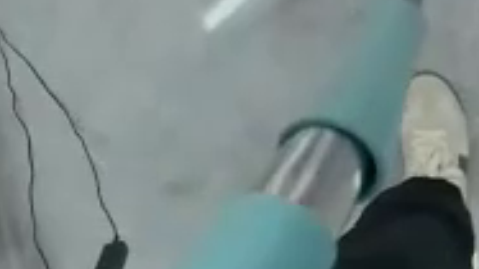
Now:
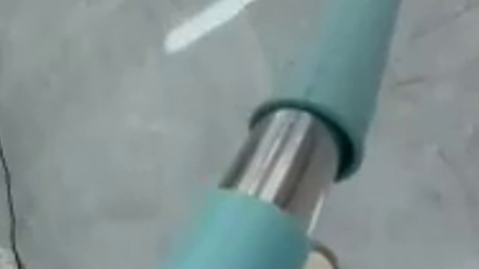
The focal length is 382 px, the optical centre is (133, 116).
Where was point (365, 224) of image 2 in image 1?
[469, 34]
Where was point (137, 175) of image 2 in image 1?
[215, 70]
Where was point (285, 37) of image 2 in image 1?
out of view
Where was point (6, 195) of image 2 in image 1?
[74, 148]
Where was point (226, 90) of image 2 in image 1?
out of view
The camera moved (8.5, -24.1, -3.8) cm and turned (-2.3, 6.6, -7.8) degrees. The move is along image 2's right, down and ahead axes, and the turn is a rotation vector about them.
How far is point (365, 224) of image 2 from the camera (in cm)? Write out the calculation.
Match in image 1: (469, 34)
Lens distortion: too large to triangulate
Depth by eye ≈ 53.1 cm
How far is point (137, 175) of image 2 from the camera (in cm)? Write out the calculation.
Match in image 1: (215, 70)
Lens distortion: small
With the camera's turn undone = (215, 70) rotated by (2.3, -6.6, 7.8) degrees = (177, 64)
Parallax in y = 64 − 175 = -111 px
Pixels from centre = 64 − 116 = -52 px
Depth = (focal length × move down − pixels from centre × move ahead) / parallax = (382 × (-24.1) − (-52) × (-3.8)) / (-111) = (-9206.2 − 197.6) / (-111) = -9403.8 / (-111) = 84.7 cm
